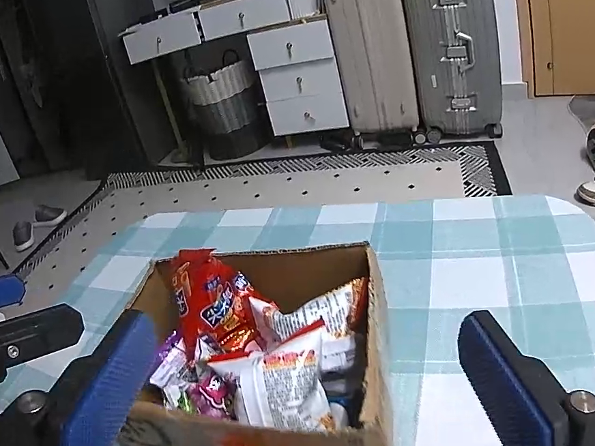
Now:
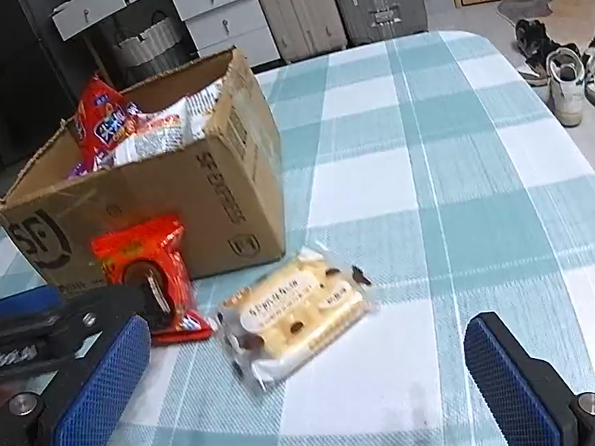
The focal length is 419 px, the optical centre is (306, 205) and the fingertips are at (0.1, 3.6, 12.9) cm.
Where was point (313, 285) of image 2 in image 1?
out of view
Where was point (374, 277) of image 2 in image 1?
out of view
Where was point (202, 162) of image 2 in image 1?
[351, 442]
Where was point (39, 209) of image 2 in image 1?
[148, 420]
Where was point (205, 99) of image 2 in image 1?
[337, 317]
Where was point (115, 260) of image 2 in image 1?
out of view
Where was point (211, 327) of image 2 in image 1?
out of view
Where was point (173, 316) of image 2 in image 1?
out of view
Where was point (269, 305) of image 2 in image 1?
out of view
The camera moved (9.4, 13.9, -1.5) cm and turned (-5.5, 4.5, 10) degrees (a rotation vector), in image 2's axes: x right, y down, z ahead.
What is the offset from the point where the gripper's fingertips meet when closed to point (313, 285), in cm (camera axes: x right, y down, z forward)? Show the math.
Same point in image 1: out of view, so can't triangulate
Estimated depth ≈ 25.2 cm
Right of the camera = (x − centre x) × depth / focal length = (313 − 306) × 25.2 / 419 = 0.4 cm
Down from the camera = (y − centre y) × depth / focal length = (285 − 205) × 25.2 / 419 = 4.8 cm
Offset = (right, down, depth) − fingertips = (0.4, 4.8, 25.2) − (0.1, 3.6, 12.9) = (0.3, 1.2, 12.3) cm
Is that point where the fingertips would close? no
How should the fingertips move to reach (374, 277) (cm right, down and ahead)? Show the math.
Same point in image 1: out of view, so can't triangulate
Estimated depth ≈ 26.5 cm
Right of the camera ≈ 4.4 cm
Down from the camera ≈ 4.7 cm
Offset = (right, down, depth) − fingertips = (4.4, 4.7, 26.5) − (0.1, 3.6, 12.9) = (4.3, 1.1, 13.6) cm
Is that point where the fingertips would close? no
